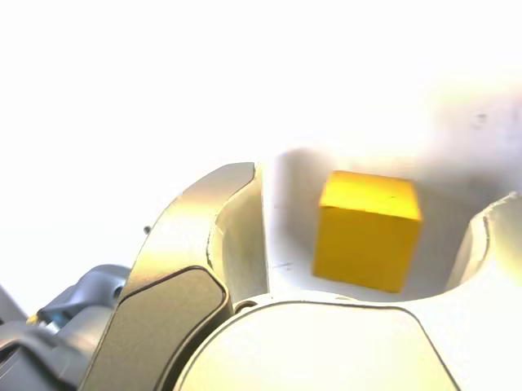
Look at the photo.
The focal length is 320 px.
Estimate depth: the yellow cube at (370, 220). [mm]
132 millimetres.

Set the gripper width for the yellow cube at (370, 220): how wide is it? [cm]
4.0 centimetres.

